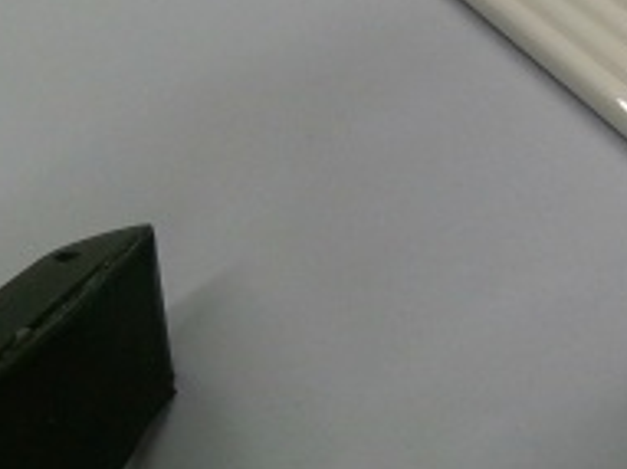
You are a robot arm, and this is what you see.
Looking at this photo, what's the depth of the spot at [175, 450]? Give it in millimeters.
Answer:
About 97 mm
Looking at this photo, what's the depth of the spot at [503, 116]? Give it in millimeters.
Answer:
About 109 mm
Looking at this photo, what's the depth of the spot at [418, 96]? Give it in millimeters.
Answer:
About 113 mm
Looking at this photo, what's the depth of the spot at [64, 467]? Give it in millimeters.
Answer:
About 70 mm
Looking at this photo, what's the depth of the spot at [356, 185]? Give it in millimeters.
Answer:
About 108 mm
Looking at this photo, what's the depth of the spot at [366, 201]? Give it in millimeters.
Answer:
About 107 mm
